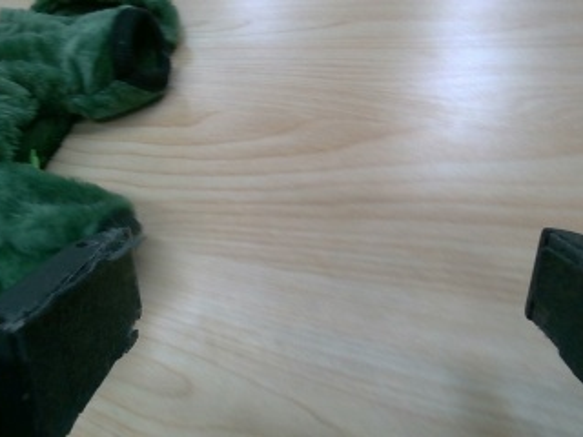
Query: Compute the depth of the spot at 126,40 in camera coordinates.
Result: approx. 8.5in
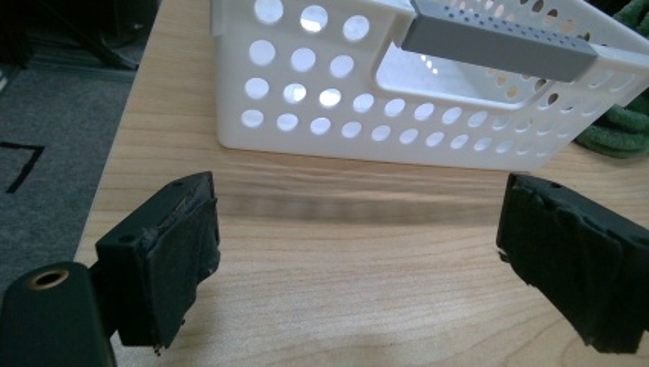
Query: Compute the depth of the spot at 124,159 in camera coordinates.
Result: approx. 5.4in
